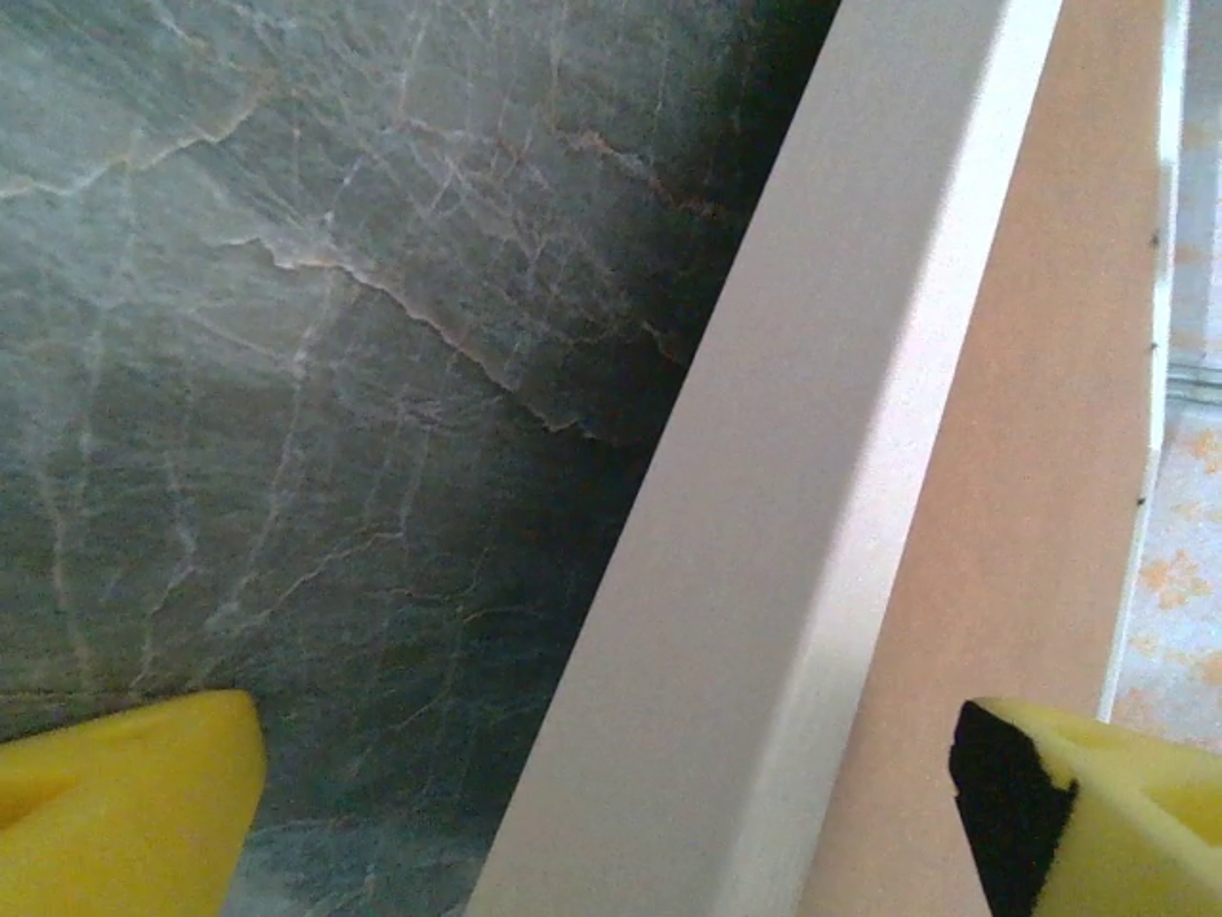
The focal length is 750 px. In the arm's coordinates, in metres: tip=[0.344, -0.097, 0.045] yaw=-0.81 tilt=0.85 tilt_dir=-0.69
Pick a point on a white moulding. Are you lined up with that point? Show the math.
White moulding: at (673, 793)
Spot straight below the gripper: (611, 738)
Offset right in the image ≈ -0.009 m (measured in the arm's xy plane; from this camera angle, the point appears right of the landing spot)
Offset up in the image ≈ 0.009 m (measured in the arm's xy plane; from this camera angle, the point appears below the landing spot)
Image right, in the arm's axes = (cos(yaw), sin(yaw)) = (cos(-0.81), sin(-0.81)) = (0.689, -0.724)
Image up, in the arm's axes = (-sin(yaw), cos(yaw)) = (0.724, 0.689)
Move = offset right · image right + offset up · image up = -0.009 · (0.689, -0.724) + 0.009 · (0.724, 0.689) = (0.000, 0.013) m
New position = tip + move = (0.344, -0.097) + (0.000, 0.013) = (0.344, -0.084) m
Distance to move = √(0.000² + 0.013²) = 0.013 m
Lined up (within 0.02 m)? 0.013 < 0.02, so yes
